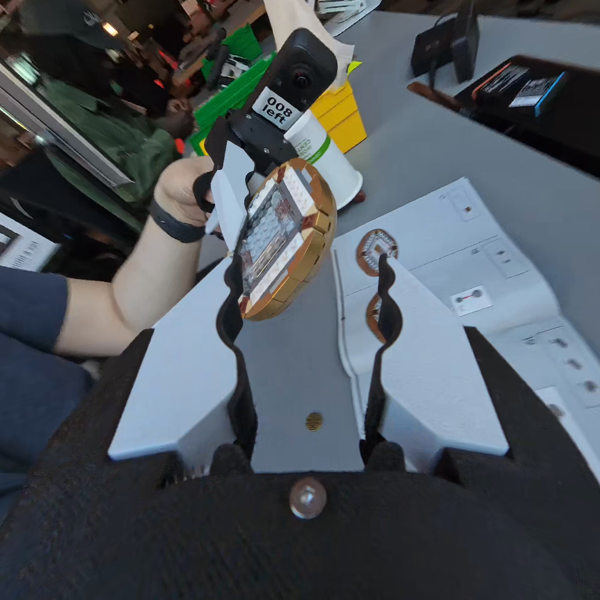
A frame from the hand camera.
Input: What's the z-distance of the spot at (x=193, y=269) from the camera? A rough figure will do.
Output: 42 centimeters
Input: How far into the scene is the spot at (x=153, y=130), counting from the camera? A rough figure will do.
Output: 127 centimeters
Input: For this image, determine the depth of the spot at (x=139, y=176). A rough figure will do.
Output: 104 centimeters
Input: I want the one farther from the camera, the spot at (x=119, y=89) or the spot at (x=301, y=429).
Output: the spot at (x=119, y=89)
Input: closest to cam between the spot at (x=227, y=22) and the spot at (x=554, y=279)?
Output: the spot at (x=554, y=279)
